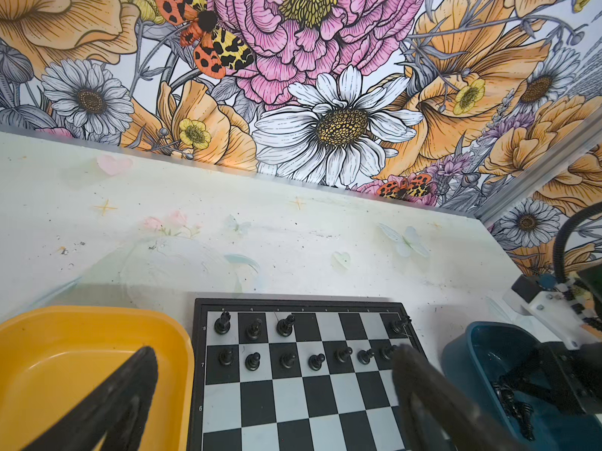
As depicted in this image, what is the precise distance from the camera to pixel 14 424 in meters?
0.191

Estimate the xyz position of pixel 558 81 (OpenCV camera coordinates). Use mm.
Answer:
(511, -270, 553)

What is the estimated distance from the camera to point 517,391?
432mm

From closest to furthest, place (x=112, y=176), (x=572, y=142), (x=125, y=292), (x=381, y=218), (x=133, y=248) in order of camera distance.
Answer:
(x=125, y=292)
(x=133, y=248)
(x=112, y=176)
(x=381, y=218)
(x=572, y=142)

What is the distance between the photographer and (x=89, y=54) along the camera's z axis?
344 millimetres

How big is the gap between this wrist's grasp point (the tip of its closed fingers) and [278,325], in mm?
234

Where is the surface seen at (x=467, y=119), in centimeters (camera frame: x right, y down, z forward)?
(35.1, -21.3, 57.2)

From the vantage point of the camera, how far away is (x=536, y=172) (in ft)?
2.376

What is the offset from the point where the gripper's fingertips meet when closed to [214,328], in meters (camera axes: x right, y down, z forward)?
(-0.091, 0.063, 0.192)

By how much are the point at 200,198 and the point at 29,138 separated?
28.2 cm

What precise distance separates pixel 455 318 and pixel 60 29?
761 mm

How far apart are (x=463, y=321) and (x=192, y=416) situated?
1.542 ft

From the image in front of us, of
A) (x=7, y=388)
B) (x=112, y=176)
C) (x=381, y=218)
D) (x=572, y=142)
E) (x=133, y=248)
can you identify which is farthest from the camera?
(x=572, y=142)

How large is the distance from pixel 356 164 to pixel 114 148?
1.650 feet

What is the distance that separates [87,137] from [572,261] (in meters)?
1.086

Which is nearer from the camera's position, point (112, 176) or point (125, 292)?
point (125, 292)

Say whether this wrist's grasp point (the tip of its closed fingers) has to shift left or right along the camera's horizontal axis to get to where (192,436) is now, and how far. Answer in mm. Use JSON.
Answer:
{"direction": "left", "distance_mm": 88}

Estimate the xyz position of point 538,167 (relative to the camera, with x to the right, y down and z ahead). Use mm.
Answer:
(608, -142, 717)

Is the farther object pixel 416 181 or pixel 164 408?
pixel 416 181

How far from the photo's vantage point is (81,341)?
22.8 cm

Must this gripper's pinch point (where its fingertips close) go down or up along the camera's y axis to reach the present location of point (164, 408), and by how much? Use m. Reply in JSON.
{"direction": "down", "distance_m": 0.117}

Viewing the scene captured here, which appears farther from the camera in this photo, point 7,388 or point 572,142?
point 572,142

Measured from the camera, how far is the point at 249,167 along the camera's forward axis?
546 millimetres

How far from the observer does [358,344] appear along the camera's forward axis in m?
0.351

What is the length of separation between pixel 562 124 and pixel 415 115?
0.380 metres

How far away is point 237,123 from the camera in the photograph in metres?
0.469

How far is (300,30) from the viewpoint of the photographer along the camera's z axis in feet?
1.262
